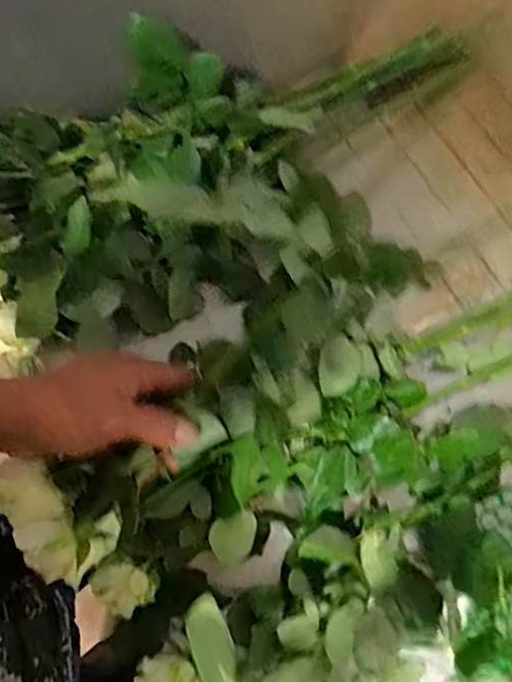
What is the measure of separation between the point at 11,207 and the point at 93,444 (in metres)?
0.32

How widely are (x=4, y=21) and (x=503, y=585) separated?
0.62 metres

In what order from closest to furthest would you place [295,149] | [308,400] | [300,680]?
[308,400] → [300,680] → [295,149]

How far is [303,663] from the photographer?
0.46m

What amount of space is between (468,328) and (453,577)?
9.56 inches

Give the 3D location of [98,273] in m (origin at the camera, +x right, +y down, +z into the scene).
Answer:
(-0.150, -0.063, 0.562)

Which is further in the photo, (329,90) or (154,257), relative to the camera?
(329,90)

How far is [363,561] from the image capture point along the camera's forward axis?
47.9 cm

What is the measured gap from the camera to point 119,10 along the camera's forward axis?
1.629 ft

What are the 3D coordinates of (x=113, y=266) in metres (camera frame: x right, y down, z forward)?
(-0.137, -0.071, 0.568)

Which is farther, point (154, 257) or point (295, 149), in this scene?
point (295, 149)

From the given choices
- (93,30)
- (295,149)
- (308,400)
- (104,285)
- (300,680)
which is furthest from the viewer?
(295,149)

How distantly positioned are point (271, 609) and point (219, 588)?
0.06 meters

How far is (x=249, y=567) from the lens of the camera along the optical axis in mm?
530

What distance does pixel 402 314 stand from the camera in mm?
620

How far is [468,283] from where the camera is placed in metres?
0.64

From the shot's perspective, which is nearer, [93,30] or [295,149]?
[93,30]

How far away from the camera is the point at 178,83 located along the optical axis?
589 mm

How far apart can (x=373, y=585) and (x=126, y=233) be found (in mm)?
388

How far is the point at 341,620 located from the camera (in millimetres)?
487

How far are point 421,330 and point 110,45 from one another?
1.274ft

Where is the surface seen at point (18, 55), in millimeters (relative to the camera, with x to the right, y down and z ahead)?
(-195, -233, 497)

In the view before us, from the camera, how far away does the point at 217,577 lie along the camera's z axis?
522 mm
